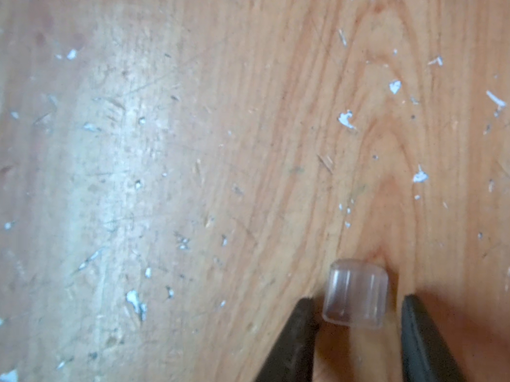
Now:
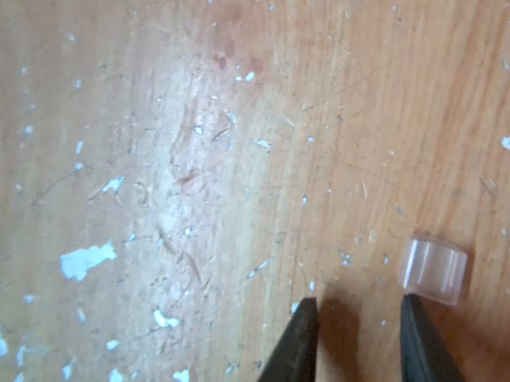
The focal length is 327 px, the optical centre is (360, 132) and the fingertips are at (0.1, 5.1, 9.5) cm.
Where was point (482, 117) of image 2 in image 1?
[320, 94]
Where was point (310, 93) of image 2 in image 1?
[140, 72]
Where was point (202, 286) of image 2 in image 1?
[28, 282]
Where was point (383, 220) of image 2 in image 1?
[221, 202]
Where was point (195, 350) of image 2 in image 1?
[23, 349]
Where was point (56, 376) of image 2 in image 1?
out of view
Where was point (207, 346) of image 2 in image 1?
[36, 344]
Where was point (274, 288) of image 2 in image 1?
[108, 278]
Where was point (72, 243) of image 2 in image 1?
out of view
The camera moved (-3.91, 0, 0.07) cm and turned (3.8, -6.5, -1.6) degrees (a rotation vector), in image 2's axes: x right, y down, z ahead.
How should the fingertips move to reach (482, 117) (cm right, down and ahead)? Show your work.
Same point in image 1: (320, 94)
Lens distortion: small
With the camera's turn undone = (320, 94) rotated by (-3.8, 6.5, 1.6) degrees = (358, 115)
Shift in x = 358 - 482 = -124 px
Pixels from centre = 358 - 360 = -2 px
Depth = (focal length * move right - pixels from centre * move ahead) / shift = (327 * (-3.91) - (-2) * 0.07) / (-124) = (-1278.57 - (-0.14)) / (-124) = -1278.43 / (-124) = 10.3 cm
Right of the camera = (x - centre x) * depth / focal length = (482 - 360) * 10.3 / 327 = 3.8 cm
Down from the camera = (y - centre y) * depth / focal length = (117 - 132) * 10.3 / 327 = -0.5 cm
Offset = (right, down, depth) - fingertips = (3.8, -0.5, 10.3) - (0.1, 5.1, 9.5) = (3.7, -5.6, 0.8) cm
Would the fingertips close on that exact spot? no
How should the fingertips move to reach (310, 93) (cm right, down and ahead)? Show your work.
Same point in image 1: (140, 72)
Lens distortion: small
With the camera's turn undone = (140, 72) rotated by (-3.8, 6.5, 1.6) degrees = (193, 92)
Shift in x = 193 - 310 = -117 px
Pixels from centre = 193 - 360 = -167 px
Depth = (focal length * move right - pixels from centre * move ahead) / shift = (327 * (-3.91) - (-167) * 0.07) / (-117) = (-1278.57 - (-11.69)) / (-117) = -1266.88 / (-117) = 10.8 cm
Right of the camera = (x - centre x) * depth / focal length = (310 - 360) * 10.8 / 327 = -1.7 cm
Down from the camera = (y - centre y) * depth / focal length = (93 - 132) * 10.8 / 327 = -1.3 cm
Offset = (right, down, depth) - fingertips = (-1.7, -1.3, 10.8) - (0.1, 5.1, 9.5) = (-1.8, -6.4, 1.3) cm
Would the fingertips close on that exact spot? no
